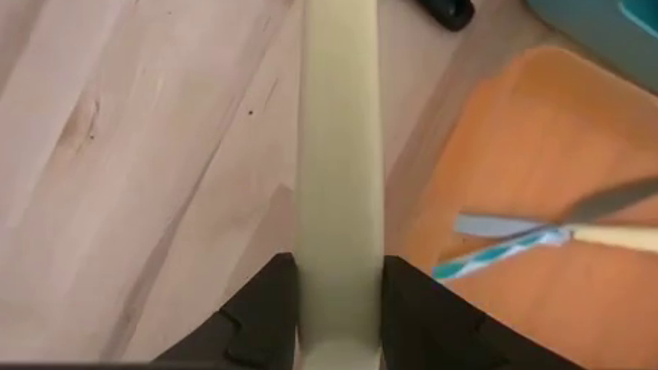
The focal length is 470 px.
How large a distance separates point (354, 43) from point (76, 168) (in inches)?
10.25

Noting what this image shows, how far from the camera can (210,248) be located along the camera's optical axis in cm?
30.9

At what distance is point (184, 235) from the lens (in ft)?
1.003

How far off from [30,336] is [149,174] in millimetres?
135

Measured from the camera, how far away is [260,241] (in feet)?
1.032

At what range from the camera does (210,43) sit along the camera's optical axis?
0.297m

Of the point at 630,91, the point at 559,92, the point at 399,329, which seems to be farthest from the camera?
the point at 559,92

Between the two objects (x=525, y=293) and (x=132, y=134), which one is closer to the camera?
(x=132, y=134)

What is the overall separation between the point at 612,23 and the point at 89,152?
32.1 cm

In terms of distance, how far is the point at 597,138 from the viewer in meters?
0.345

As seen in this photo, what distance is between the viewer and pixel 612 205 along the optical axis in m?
0.349

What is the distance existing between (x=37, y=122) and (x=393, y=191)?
0.779 ft

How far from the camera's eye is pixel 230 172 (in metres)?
0.307

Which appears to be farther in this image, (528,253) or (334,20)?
(528,253)

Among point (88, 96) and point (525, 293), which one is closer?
point (88, 96)

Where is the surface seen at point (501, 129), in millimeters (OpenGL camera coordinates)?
(120, 39, -335)

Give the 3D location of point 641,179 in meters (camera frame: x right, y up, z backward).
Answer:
(0.230, 0.003, -0.354)

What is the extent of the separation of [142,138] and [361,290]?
0.791 ft

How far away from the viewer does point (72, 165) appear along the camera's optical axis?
29.0 centimetres

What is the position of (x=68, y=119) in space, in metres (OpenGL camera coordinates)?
(-0.167, 0.042, -0.287)

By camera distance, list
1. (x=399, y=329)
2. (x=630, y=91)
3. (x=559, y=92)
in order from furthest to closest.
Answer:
1. (x=559, y=92)
2. (x=630, y=91)
3. (x=399, y=329)

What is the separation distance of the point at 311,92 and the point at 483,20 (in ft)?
0.891

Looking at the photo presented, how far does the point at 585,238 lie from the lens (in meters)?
0.347
